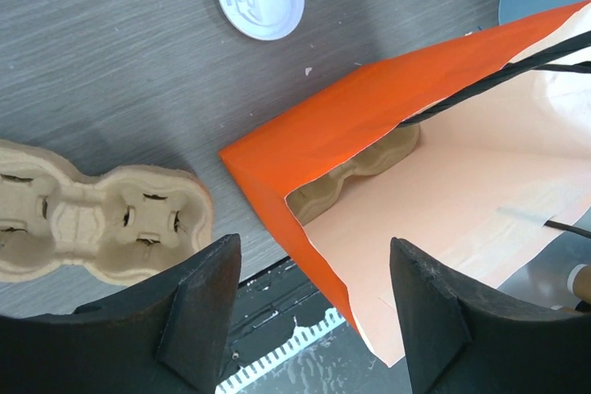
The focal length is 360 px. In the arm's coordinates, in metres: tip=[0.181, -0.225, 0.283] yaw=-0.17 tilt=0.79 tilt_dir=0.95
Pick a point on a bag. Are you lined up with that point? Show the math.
Bag: pixel (521, 144)
Going straight down, the gripper lands at: (221, 175)
Error right in the picture ~ 0.218 m
Error up in the picture ~ 0.036 m
Picture right, in the arm's axes = (cos(yaw), sin(yaw)) = (cos(-0.17), sin(-0.17)) = (0.986, -0.169)
Picture up, in the arm's axes = (-sin(yaw), cos(yaw)) = (0.169, 0.986)
Move = error right * picture right + error up * picture up = 0.218 * (0.986, -0.169) + 0.036 * (0.169, 0.986) = (0.221, -0.001) m
New position = tip + move = (0.181, -0.225) + (0.221, -0.001) = (0.402, -0.226) m
Length of the move = sqrt(0.221**2 + (-0.001)**2) = 0.221 m
Lined up (within 0.02 m)? 0.221 >= 0.02, so no
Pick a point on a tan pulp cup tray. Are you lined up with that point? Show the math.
Tan pulp cup tray: pixel (121, 223)
Going straight down, the gripper lands at: (221, 175)
Error right in the picture ~ -0.098 m
Error up in the picture ~ -0.036 m
Picture right, in the arm's axes = (cos(yaw), sin(yaw)) = (cos(-0.17), sin(-0.17)) = (0.986, -0.169)
Picture up, in the arm's axes = (-sin(yaw), cos(yaw)) = (0.169, 0.986)
Move = error right * picture right + error up * picture up = -0.098 * (0.986, -0.169) + (-0.036) * (0.169, 0.986) = (-0.103, -0.019) m
New position = tip + move = (0.181, -0.225) + (-0.103, -0.019) = (0.078, -0.244) m
Length of the move = sqrt((-0.103)**2 + (-0.019)**2) = 0.105 m
Lined up (within 0.02 m)? 0.105 >= 0.02, so no
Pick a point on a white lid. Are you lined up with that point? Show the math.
White lid: pixel (265, 18)
Going straight down, the gripper lands at: (221, 175)
Error right in the picture ~ 0.052 m
Error up in the picture ~ 0.165 m
Picture right, in the arm's axes = (cos(yaw), sin(yaw)) = (cos(-0.17), sin(-0.17)) = (0.986, -0.169)
Picture up, in the arm's axes = (-sin(yaw), cos(yaw)) = (0.169, 0.986)
Move = error right * picture right + error up * picture up = 0.052 * (0.986, -0.169) + 0.165 * (0.169, 0.986) = (0.079, 0.154) m
New position = tip + move = (0.181, -0.225) + (0.079, 0.154) = (0.260, -0.071) m
Length of the move = sqrt(0.079**2 + 0.154**2) = 0.173 m
Lined up (within 0.02 m)? 0.173 >= 0.02, so no
